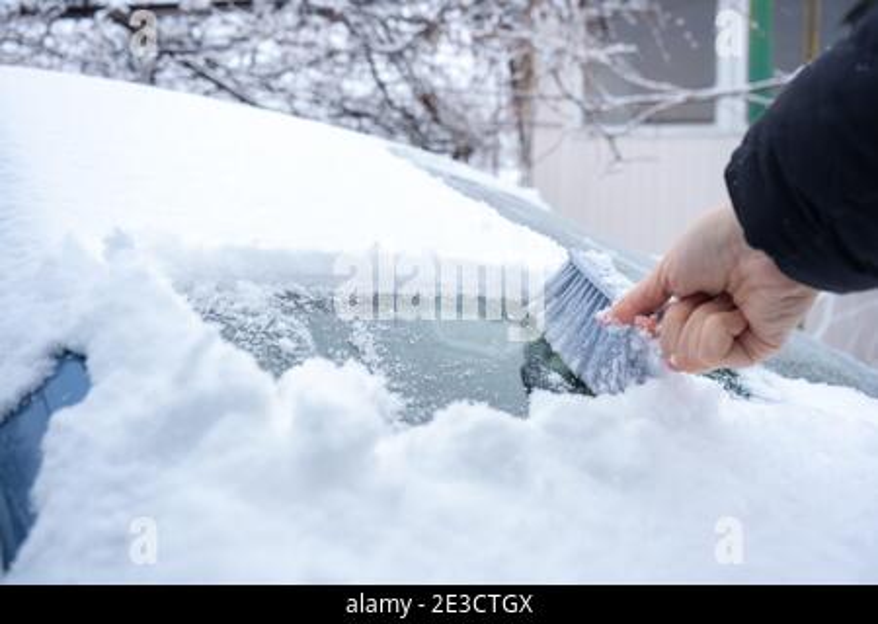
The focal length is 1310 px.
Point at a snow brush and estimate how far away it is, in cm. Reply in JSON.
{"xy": [592, 328], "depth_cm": 82.9}
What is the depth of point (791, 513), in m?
0.68
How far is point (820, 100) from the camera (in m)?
0.69
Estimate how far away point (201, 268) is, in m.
0.78
